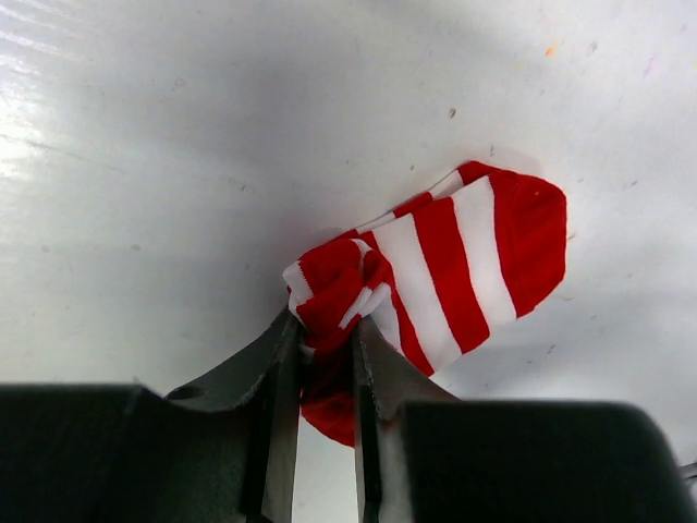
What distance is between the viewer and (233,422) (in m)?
0.061

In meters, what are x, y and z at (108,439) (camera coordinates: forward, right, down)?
(0.035, -0.020, 0.015)

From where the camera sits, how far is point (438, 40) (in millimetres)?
132

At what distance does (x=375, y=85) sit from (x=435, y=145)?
1.27 inches

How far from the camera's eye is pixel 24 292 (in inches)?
4.65

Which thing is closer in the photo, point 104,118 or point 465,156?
point 104,118

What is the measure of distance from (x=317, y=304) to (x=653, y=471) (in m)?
0.101

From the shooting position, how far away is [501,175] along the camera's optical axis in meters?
0.158

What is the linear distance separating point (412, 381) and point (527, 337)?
17.6 cm

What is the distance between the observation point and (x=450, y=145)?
153 millimetres

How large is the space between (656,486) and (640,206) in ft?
0.771

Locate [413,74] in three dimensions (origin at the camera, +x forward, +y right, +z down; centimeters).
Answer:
(13.4, 2.1, -6.0)

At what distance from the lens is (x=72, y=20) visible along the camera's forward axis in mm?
95

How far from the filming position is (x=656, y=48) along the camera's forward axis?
171mm

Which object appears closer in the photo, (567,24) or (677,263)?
(567,24)

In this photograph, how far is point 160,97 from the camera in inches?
4.30

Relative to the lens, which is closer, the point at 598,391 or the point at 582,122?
the point at 582,122

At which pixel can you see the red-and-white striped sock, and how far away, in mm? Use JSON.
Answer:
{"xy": [447, 262], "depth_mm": 166}
